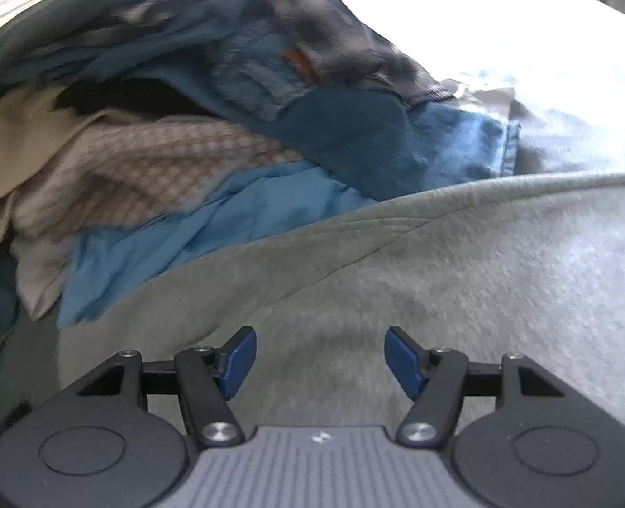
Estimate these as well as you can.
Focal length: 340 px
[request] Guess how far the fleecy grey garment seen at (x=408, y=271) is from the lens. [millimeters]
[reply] 197 mm
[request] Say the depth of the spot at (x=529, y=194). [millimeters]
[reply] 200 mm
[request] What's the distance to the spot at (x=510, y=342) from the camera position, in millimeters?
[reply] 154 mm
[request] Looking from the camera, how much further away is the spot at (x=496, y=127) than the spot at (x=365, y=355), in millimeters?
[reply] 80 mm
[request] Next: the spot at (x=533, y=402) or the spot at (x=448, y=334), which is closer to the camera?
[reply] The spot at (x=533, y=402)
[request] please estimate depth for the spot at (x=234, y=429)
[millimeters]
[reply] 60 mm
